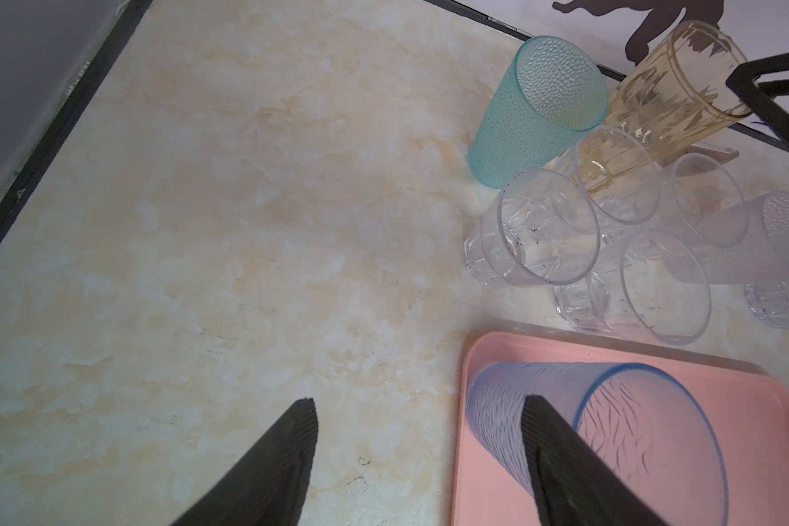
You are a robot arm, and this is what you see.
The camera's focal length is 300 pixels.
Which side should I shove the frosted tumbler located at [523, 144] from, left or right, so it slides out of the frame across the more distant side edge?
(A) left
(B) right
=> B
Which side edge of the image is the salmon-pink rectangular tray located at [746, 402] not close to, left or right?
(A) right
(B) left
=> B
